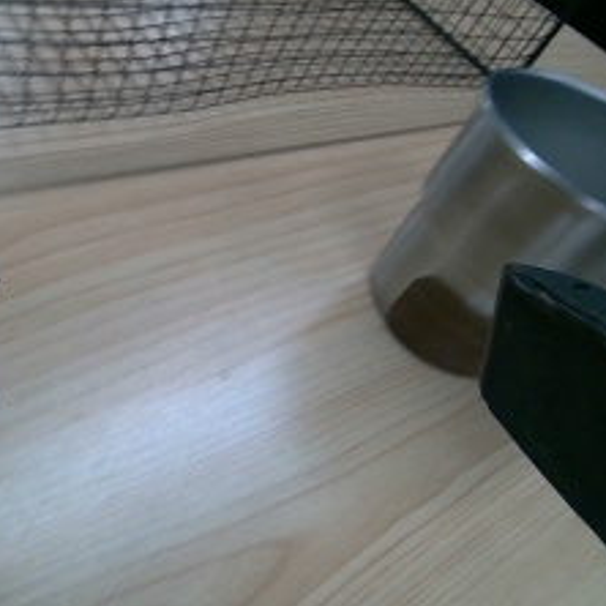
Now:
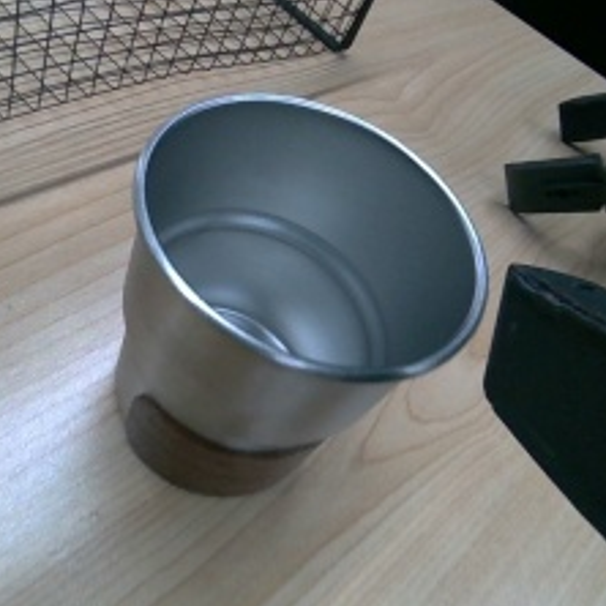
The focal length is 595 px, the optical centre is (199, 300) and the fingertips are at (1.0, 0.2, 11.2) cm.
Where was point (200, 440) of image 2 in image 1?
[472, 309]
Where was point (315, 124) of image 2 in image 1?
[568, 98]
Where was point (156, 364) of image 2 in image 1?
[464, 238]
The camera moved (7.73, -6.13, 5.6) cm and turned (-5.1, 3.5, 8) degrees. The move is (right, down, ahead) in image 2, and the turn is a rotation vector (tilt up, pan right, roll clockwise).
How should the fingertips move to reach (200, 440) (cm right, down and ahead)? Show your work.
Same point in image 1: (472, 309)
Lens distortion: small
Without the rotation = (472, 309) rotated by (5.1, -3.5, -8) degrees = (426, 222)
Shift in x = 426 - 200 = 226 px
Pixels from centre = 426 - 199 = 227 px
Depth = (focal length * move right - pixels from centre * move ahead) / shift = (595 * 7.73 - 227 * 5.6) / 226 = (4599.35 - 1271.2) / 226 = 3328.15 / 226 = 14.7 cm
Right of the camera = (x - centre x) * depth / focal length = (200 - 199) * 14.7 / 595 = 0.0 cm
Down from the camera = (y - centre y) * depth / focal length = (440 - 300) * 14.7 / 595 = 3.5 cm
From the fingertips = (right, down, depth) - fingertips = (0.0, 3.5, 14.7) - (1.0, 0.2, 11.2) = (-1.0, 3.3, 3.5) cm
If I closed now, would that point be between the fingertips? no
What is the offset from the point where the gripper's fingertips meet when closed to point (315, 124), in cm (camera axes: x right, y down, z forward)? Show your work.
Same point in image 1: (568, 98)
Lens distortion: small
Without the rotation = (568, 98) rotated by (5.1, -3.5, -8) degrees = (497, -3)
Shift in x = 497 - 315 = 182 px
Pixels from centre = 497 - 199 = 298 px
Depth = (focal length * move right - pixels from centre * move ahead) / shift = (595 * 7.73 - 298 * 5.6) / 182 = (4599.35 - 1668.8) / 182 = 2930.55 / 182 = 16.1 cm
Right of the camera = (x - centre x) * depth / focal length = (315 - 199) * 16.1 / 595 = 3.1 cm
Down from the camera = (y - centre y) * depth / focal length = (124 - 300) * 16.1 / 595 = -4.8 cm
From the fingertips = (right, down, depth) - fingertips = (3.1, -4.8, 16.1) - (1.0, 0.2, 11.2) = (2.1, -5.0, 4.9) cm
If I closed now, would that point be between the fingertips? no
